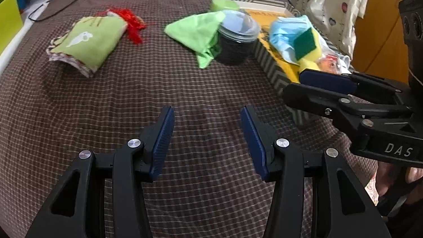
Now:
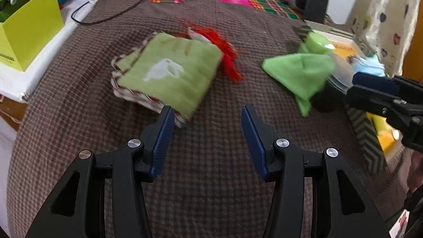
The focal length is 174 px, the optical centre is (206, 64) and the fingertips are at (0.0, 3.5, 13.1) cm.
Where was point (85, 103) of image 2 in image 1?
[33, 72]
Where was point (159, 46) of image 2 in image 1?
[81, 24]
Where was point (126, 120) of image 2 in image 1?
[56, 78]
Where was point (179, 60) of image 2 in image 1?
[91, 31]
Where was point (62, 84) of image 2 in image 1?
[19, 65]
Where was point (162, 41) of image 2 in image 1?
[84, 21]
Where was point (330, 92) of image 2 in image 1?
[224, 42]
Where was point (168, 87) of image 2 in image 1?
[80, 48]
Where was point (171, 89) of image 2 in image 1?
[81, 49]
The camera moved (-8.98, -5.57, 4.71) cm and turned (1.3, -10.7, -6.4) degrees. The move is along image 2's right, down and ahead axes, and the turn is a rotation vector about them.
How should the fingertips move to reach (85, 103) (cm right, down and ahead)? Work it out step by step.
Match in image 1: (33, 72)
Lens distortion: too large to triangulate
Depth by eye ≈ 16.0 cm
Right of the camera ≈ -13.8 cm
Down from the camera ≈ 4.4 cm
Offset = (right, down, depth) - fingertips = (-13.8, 4.4, 16.0) - (0.0, 3.5, 13.1) = (-13.8, 0.9, 2.9) cm
Is that point where the fingertips would close? no
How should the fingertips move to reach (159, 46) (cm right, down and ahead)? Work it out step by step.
Match in image 1: (81, 24)
Lens distortion: too large to triangulate
Depth by eye ≈ 21.0 cm
Right of the camera ≈ -5.9 cm
Down from the camera ≈ -2.3 cm
Offset = (right, down, depth) - fingertips = (-5.9, -2.3, 21.0) - (0.0, 3.5, 13.1) = (-5.9, -5.8, 7.9) cm
Is that point where the fingertips would close? no
